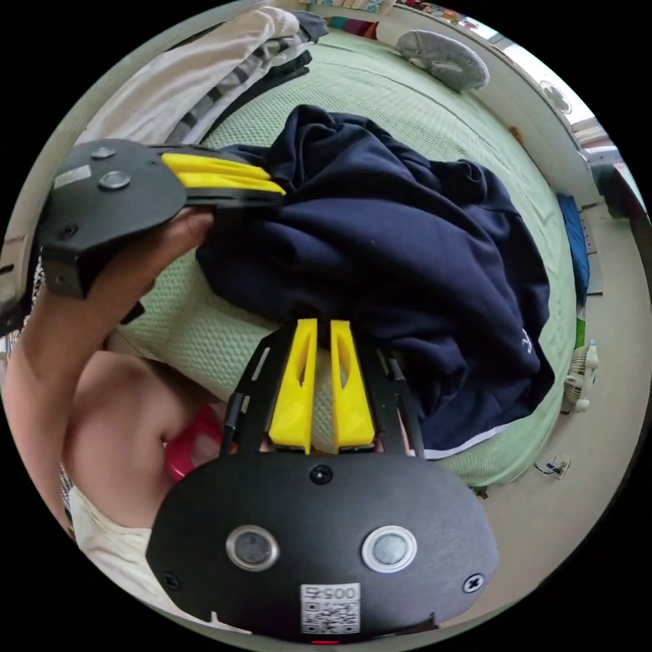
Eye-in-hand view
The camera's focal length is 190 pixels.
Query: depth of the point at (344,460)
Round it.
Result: 5 centimetres
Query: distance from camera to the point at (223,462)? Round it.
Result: 4 centimetres
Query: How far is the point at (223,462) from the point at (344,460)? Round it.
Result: 4 centimetres
